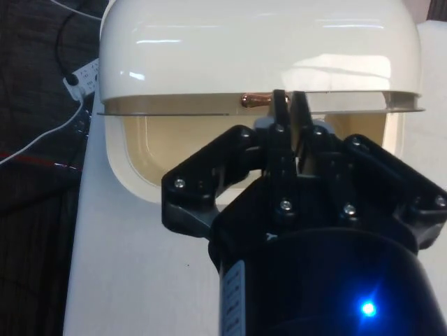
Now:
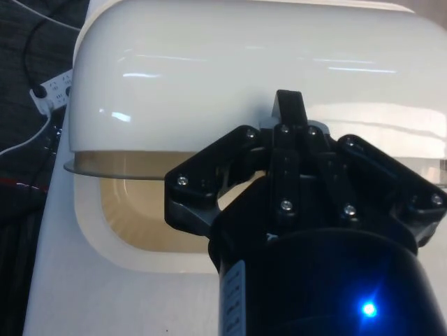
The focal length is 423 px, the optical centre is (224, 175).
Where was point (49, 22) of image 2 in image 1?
[77, 14]
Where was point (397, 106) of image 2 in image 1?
[343, 53]
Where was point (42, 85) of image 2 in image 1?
[74, 73]
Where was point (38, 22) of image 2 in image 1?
[67, 16]
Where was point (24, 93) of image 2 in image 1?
[58, 82]
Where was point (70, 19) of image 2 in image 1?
[95, 12]
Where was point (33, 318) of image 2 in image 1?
[78, 257]
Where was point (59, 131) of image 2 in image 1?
[90, 115]
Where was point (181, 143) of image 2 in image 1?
[180, 89]
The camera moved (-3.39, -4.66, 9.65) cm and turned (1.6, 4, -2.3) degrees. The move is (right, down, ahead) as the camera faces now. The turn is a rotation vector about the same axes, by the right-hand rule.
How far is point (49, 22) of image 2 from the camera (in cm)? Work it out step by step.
Match in image 1: (77, 14)
Lens distortion: small
Corrected for the turn = (77, 14) rotated by (-1.6, -4, 2.3) degrees = (51, 17)
Parallax in y = 17 - 22 = -5 px, too small to triangulate
Estimated depth ≈ 127.8 cm
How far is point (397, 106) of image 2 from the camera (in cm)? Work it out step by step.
Match in image 1: (343, 53)
Lens distortion: small
Corrected for the turn = (343, 53) rotated by (-1.6, -4, 2.3) degrees = (315, 72)
Parallax in x = 315 - 397 = -82 px
Pixels from centre = 315 - 224 = 91 px
Depth = (focal length × move right - pixels from centre × move ahead) / parallax = (423 × (-3.39) - 91 × 9.65) / (-82) = (-1433.97 - 878.15) / (-82) = -2312.12 / (-82) = 28.2 cm
